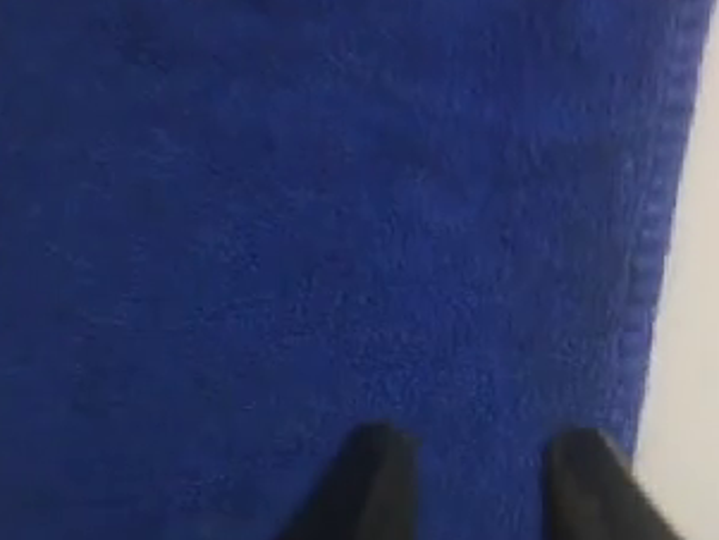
Q1. Depth to the spot at x=297, y=99, please. [cm] No need to be exact.
A1. 20

Q2. What depth does the camera see the spot at x=275, y=455 at in cm? No need to be exact.
A2. 21

Q3. Estimate the real-world distance between the spot at x=593, y=249 and the spot at x=142, y=395. [cm] No need to be exact.
A3. 9

Q4. Give an estimate of the distance between the spot at x=273, y=115 and the spot at x=452, y=180. [cm] No need to be exact.
A4. 3

Q5. The spot at x=142, y=395 — depth in cm? No need to be exact.
A5. 22

Q6. Say the depth of the spot at x=273, y=115. [cm] No need to be exact.
A6. 20

Q7. Looking at this photo, what's the depth of the spot at x=452, y=180 in cm? No need to be exact.
A7. 19

